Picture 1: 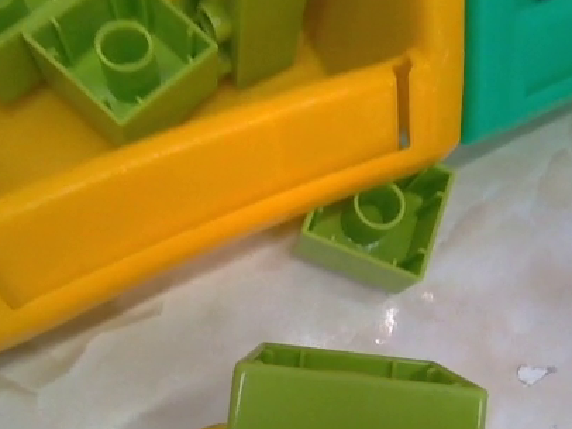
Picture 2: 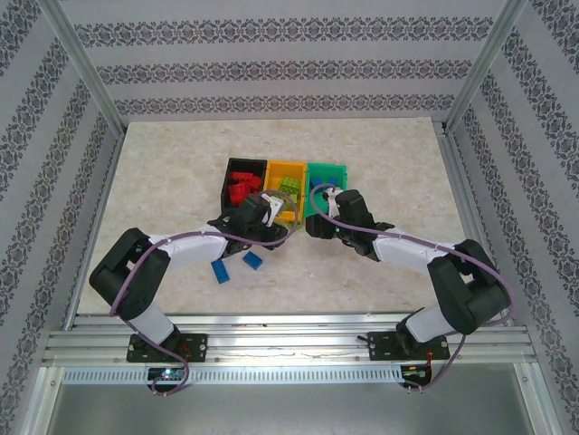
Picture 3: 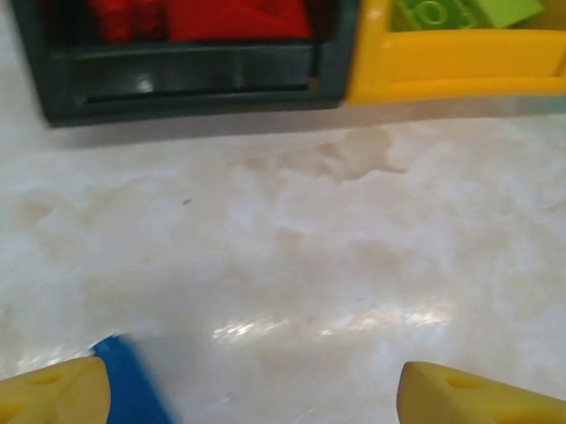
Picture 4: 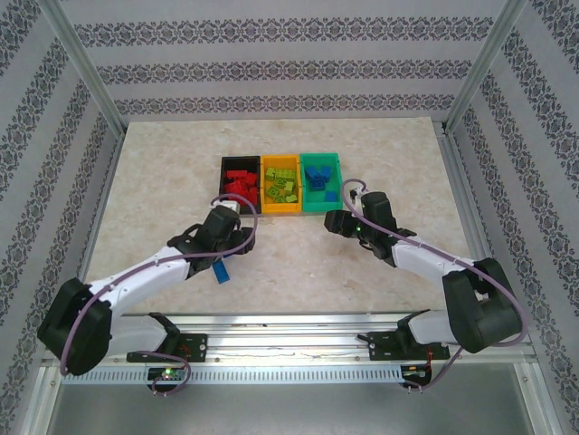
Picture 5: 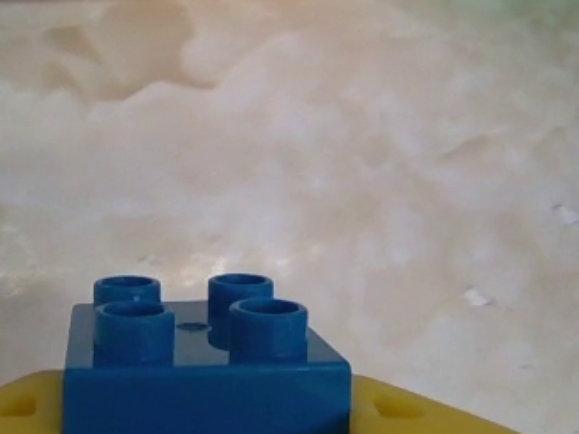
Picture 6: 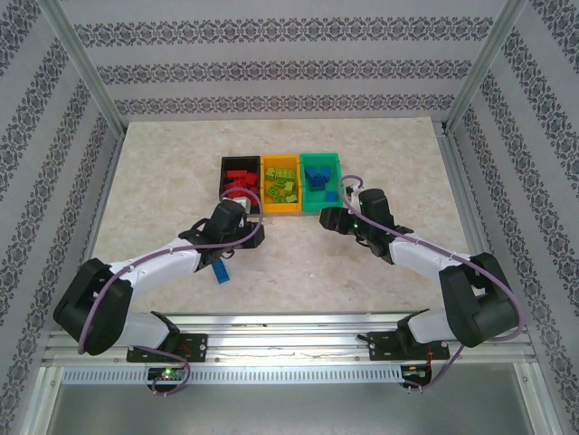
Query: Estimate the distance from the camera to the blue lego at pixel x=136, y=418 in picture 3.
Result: approx. 152 mm
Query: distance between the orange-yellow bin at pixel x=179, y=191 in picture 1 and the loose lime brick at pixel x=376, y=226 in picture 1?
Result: approx. 48 mm
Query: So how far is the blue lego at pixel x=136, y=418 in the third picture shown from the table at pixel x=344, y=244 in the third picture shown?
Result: approx. 113 mm
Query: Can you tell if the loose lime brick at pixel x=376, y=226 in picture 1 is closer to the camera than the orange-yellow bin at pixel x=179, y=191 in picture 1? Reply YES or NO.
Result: NO
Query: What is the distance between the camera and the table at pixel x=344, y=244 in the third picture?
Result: approx. 198 mm
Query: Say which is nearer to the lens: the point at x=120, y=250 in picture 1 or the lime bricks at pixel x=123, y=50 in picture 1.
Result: the point at x=120, y=250 in picture 1
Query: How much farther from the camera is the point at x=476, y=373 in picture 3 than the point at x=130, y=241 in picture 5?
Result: 27 mm
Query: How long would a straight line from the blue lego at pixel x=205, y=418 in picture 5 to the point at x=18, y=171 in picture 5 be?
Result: approx. 104 mm
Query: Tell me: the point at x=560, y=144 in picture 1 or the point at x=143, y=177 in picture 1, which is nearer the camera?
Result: the point at x=143, y=177 in picture 1
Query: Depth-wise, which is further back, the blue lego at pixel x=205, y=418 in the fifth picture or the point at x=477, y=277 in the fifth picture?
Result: the point at x=477, y=277 in the fifth picture
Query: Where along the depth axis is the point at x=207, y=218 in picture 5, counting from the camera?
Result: approx. 180 mm
